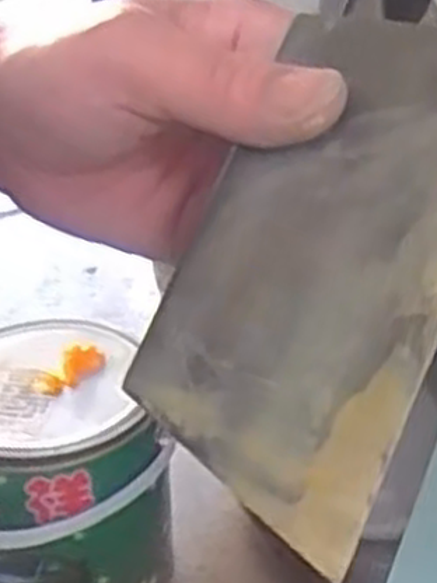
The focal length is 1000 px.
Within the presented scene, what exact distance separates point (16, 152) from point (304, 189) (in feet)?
0.310

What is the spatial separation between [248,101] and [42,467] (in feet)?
1.321

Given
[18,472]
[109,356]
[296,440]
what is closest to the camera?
[296,440]

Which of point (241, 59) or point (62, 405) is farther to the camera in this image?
point (62, 405)

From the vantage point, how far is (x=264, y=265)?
247 millimetres

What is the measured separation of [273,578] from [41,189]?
497mm

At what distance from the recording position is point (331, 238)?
0.240m

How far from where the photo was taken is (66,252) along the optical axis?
3.738 feet

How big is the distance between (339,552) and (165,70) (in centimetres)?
12.4

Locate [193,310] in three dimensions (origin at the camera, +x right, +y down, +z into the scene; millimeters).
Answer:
(-6, 5, 251)

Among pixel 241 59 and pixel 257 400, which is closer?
pixel 257 400

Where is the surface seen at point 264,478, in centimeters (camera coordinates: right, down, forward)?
(1.0, 4.1, 22.3)

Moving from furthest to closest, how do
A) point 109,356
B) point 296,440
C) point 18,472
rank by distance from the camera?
point 109,356 → point 18,472 → point 296,440

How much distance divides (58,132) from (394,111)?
0.301 ft

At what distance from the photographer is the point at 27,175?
0.303 metres

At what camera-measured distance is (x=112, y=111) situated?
0.263 m

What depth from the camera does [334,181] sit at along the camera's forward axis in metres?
0.245

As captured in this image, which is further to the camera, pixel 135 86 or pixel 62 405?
pixel 62 405

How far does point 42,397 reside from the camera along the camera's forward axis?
657mm

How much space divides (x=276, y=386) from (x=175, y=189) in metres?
0.098

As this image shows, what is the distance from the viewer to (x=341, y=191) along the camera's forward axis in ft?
0.797

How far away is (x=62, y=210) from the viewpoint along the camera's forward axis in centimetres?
31.3

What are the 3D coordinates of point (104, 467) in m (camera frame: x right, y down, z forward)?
(-0.076, 0.117, 0.673)
